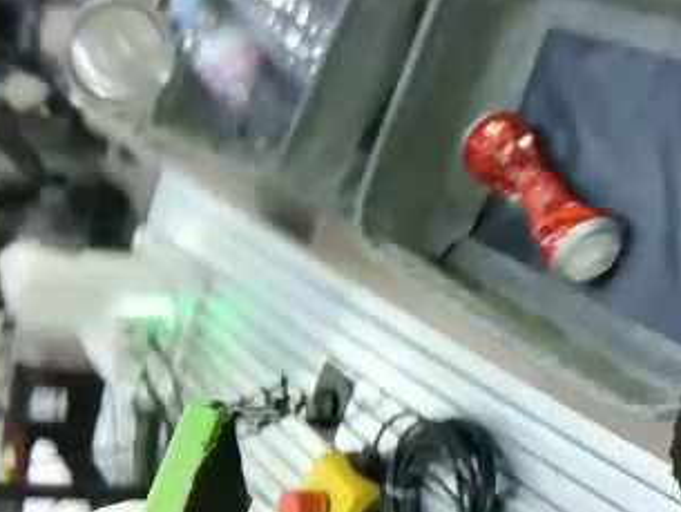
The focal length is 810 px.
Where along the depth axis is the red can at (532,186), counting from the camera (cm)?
Its depth is about 49.9cm.
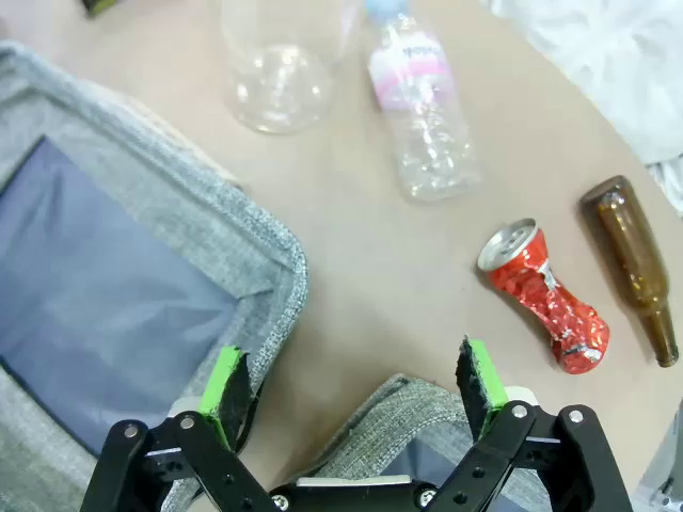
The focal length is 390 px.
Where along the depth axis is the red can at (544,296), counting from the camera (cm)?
Its depth is about 24.0cm.
